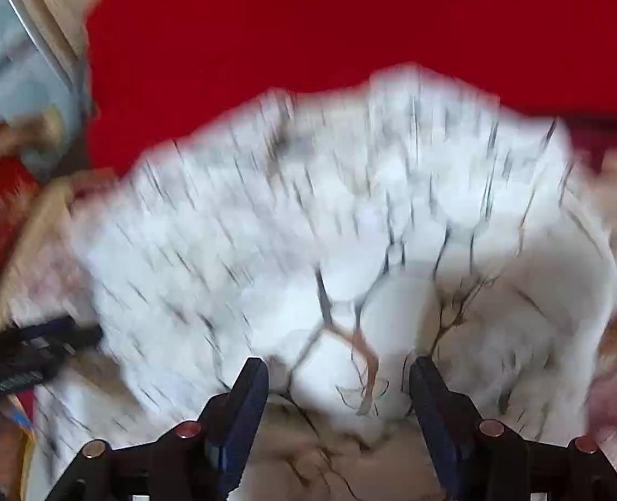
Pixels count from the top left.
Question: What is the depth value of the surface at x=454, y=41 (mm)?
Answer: The distance between the lens and the surface at x=454, y=41 is 274 mm.

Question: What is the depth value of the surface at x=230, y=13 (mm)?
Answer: The distance between the lens and the surface at x=230, y=13 is 395 mm.

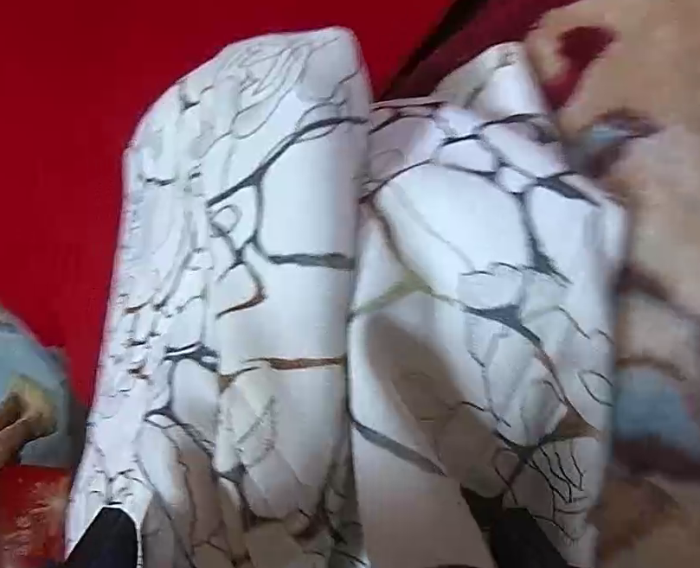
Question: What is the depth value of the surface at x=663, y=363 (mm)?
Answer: The distance between the lens and the surface at x=663, y=363 is 99 mm.

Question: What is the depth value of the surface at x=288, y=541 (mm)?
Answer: The distance between the lens and the surface at x=288, y=541 is 92 mm.

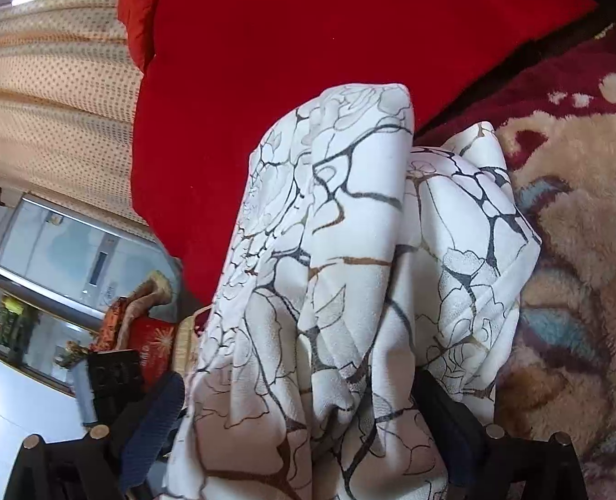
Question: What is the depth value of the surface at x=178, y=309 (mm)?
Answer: The distance between the lens and the surface at x=178, y=309 is 1086 mm.

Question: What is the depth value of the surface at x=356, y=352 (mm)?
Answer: The distance between the lens and the surface at x=356, y=352 is 79 mm.

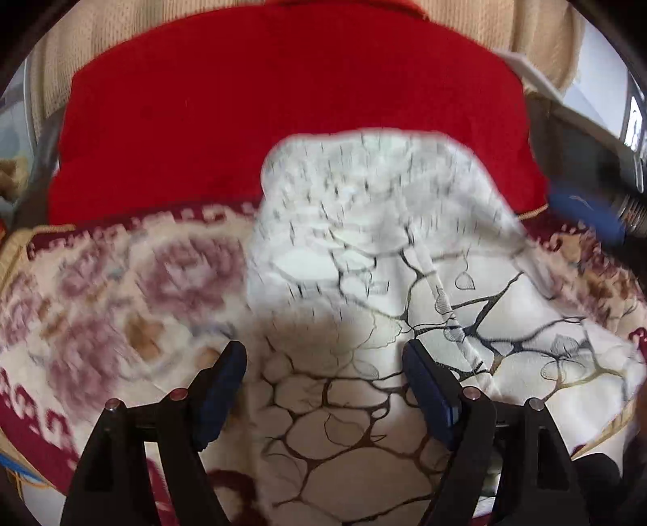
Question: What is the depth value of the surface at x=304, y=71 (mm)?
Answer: The distance between the lens and the surface at x=304, y=71 is 355 mm.

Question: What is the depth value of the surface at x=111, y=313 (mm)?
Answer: The distance between the lens and the surface at x=111, y=313 is 190 mm.

